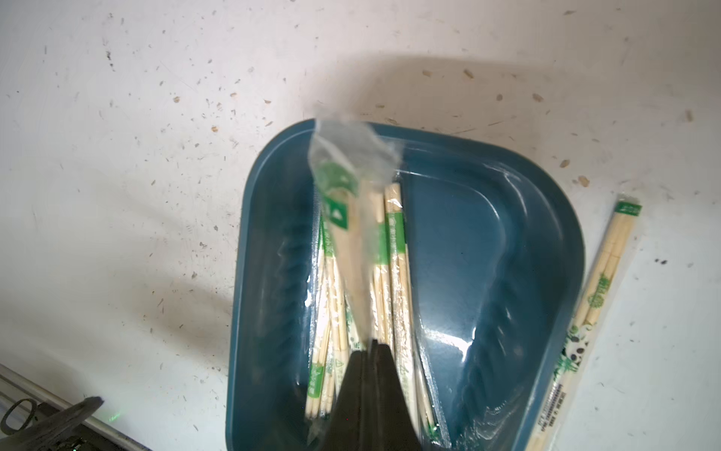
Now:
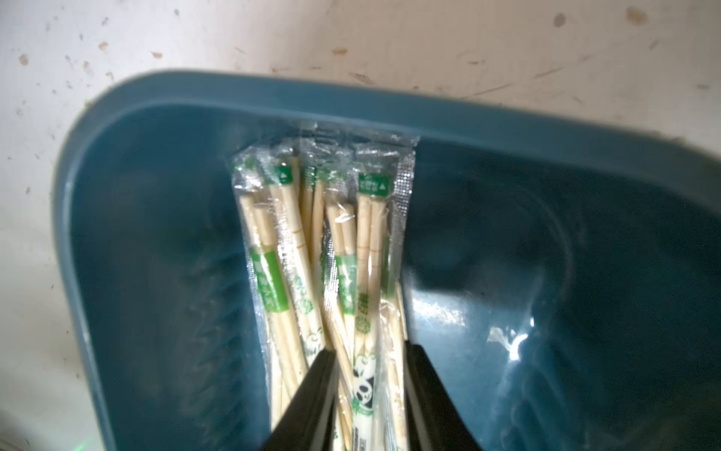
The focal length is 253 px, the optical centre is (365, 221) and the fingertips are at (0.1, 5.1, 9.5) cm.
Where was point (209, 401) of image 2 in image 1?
[275, 326]
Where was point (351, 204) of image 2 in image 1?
[382, 191]
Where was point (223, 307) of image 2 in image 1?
[288, 261]
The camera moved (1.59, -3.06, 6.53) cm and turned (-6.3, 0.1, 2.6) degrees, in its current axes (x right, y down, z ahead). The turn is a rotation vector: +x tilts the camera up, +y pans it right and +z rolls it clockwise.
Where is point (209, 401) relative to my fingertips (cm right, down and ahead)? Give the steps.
In image 1: (275, 326)
Lens distortion: small
Corrected for the turn = (275, 326) rotated by (6.3, -0.1, -2.6) degrees = (282, 299)
Parallax in y = 299 - 401 = -102 px
Pixels from centre = 299 - 221 = 78 px
Depth = (focal length * move down - pixels from centre * move ahead) / parallax = (253 * (-3.06) - 78 * 6.53) / (-102) = (-774.18 - 509.34) / (-102) = -1283.52 / (-102) = 12.6 cm
Right of the camera ~ -7.8 cm
Down from the camera ~ 8.4 cm
Offset = (right, down, depth) - fingertips = (-7.8, 8.4, 12.6) - (0.1, 5.1, 9.5) = (-7.9, 3.3, 3.1) cm
Between the fingers? no
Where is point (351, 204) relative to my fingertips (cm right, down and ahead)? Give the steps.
In image 1: (382, 191)
Lens distortion: small
Corrected for the turn = (382, 191) rotated by (6.3, -0.1, -2.6) degrees = (380, 162)
Parallax in y = 162 - 204 = -42 px
Pixels from centre = 162 - 221 = -59 px
Depth = (focal length * move down - pixels from centre * move ahead) / parallax = (253 * (-3.06) - (-59) * 6.53) / (-42) = (-774.18 - (-385.27)) / (-42) = -388.91 / (-42) = 9.3 cm
Right of the camera = (x - centre x) * depth / focal length = (351 - 365) * 9.3 / 253 = -0.5 cm
Down from the camera = (y - centre y) * depth / focal length = (204 - 221) * 9.3 / 253 = -0.6 cm
Offset = (right, down, depth) - fingertips = (-0.5, -0.6, 9.3) - (0.1, 5.1, 9.5) = (-0.6, -5.7, -0.2) cm
Between the fingers? no
